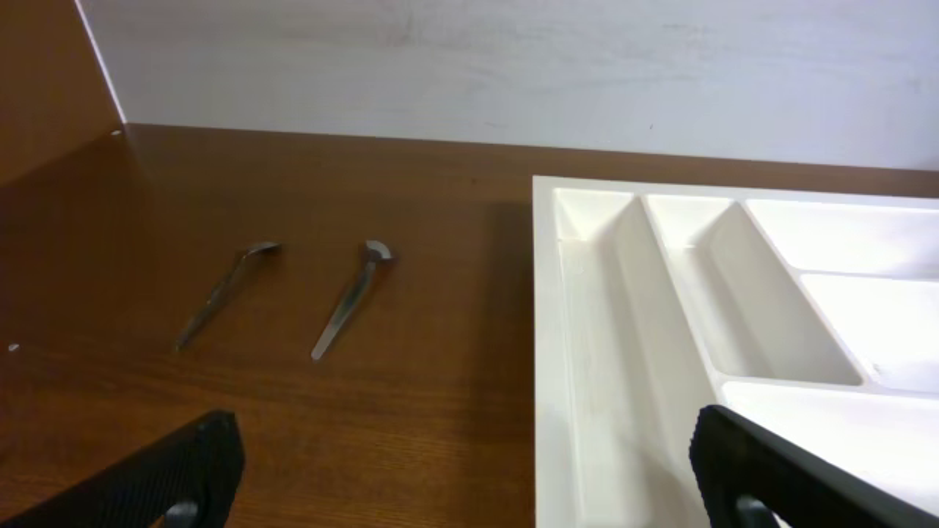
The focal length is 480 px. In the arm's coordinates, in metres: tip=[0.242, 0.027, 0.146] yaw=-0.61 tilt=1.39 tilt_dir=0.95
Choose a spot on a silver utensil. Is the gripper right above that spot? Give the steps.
Silver utensil: at (376, 250)
Where the gripper would land: below the image
Gap right in the image: about -0.079 m
Gap up in the image: about 0.286 m
Image right, in the arm's axes = (cos(yaw), sin(yaw)) = (cos(-0.61), sin(-0.61)) = (0.820, -0.573)
Image up, in the arm's axes = (-sin(yaw), cos(yaw)) = (0.573, 0.820)
Move = gap right * image right + gap up * image up = -0.079 * (0.820, -0.573) + 0.286 * (0.573, 0.820) = (0.099, 0.280) m
Target = tip + move = (0.242, 0.027) + (0.099, 0.280) = (0.341, 0.307) m
Distance to move = sqrt(0.099^2 + 0.280^2) = 0.297 m
Lined up (within 0.02 m)? 0.297 >= 0.02, so no
